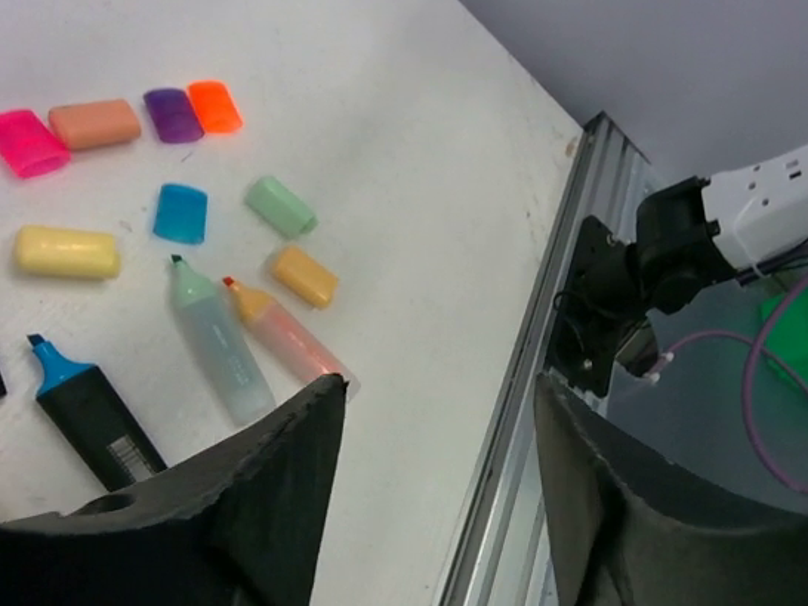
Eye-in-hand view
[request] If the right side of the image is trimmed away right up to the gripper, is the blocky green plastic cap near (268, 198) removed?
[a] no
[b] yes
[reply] [a] no
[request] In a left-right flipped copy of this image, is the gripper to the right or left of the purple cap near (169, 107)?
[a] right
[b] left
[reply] [b] left
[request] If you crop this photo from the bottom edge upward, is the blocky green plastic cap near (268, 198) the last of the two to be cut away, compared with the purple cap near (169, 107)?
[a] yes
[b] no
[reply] [b] no
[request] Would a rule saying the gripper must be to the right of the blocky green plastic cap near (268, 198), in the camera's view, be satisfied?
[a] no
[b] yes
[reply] [b] yes
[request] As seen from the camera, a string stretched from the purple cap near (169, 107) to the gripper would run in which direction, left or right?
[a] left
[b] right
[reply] [b] right
